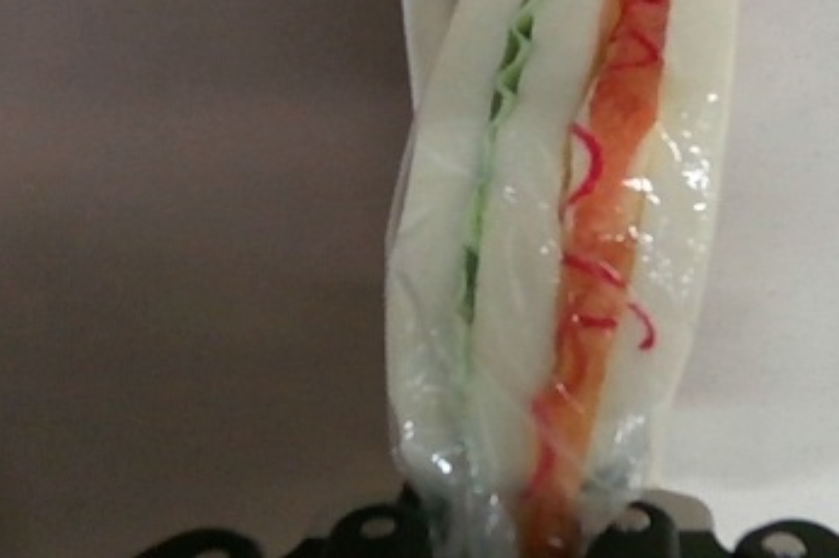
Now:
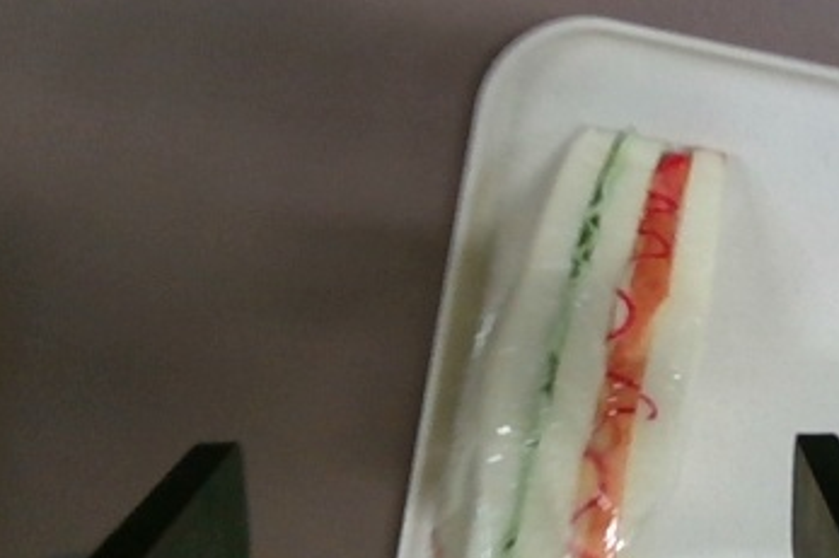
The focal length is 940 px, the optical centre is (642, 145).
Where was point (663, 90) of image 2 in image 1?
out of view
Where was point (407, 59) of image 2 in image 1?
out of view
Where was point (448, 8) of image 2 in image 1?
out of view
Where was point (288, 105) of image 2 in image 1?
out of view
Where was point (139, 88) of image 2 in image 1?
out of view
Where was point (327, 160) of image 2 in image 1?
[232, 20]
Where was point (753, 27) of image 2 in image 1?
out of view
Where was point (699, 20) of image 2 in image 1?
out of view
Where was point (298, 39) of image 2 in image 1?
out of view
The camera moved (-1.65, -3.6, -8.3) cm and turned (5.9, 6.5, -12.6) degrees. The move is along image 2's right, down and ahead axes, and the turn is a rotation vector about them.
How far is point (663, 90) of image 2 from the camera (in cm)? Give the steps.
Match in image 1: out of view, so can't triangulate
Depth by eye: about 29.3 cm
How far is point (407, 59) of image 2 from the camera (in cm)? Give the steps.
Match in image 1: out of view, so can't triangulate
Depth by eye: about 29.3 cm
